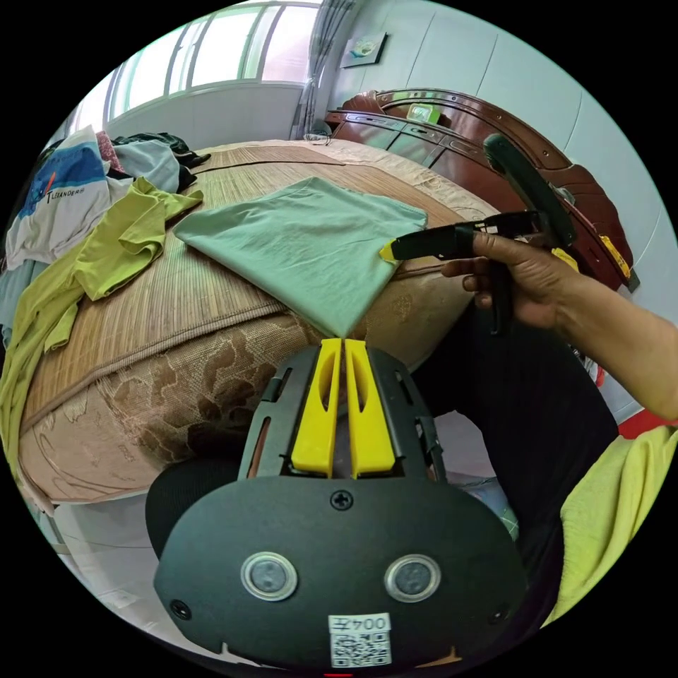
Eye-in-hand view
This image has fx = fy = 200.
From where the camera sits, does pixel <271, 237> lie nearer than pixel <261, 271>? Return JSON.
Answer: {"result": false}
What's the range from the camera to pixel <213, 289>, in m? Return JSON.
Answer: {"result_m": 0.337}
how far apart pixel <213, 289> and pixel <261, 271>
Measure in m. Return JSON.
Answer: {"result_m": 0.106}
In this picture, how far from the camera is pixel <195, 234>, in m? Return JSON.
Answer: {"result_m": 0.384}
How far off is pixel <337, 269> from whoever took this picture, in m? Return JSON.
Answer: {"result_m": 0.413}
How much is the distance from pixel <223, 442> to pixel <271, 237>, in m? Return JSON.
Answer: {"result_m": 0.486}
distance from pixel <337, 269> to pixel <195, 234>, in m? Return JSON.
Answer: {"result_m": 0.395}
